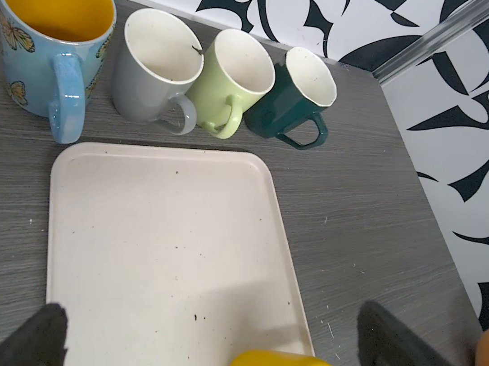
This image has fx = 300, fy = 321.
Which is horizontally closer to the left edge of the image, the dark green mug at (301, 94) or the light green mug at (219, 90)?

the light green mug

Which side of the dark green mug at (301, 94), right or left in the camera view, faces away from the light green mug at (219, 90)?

right

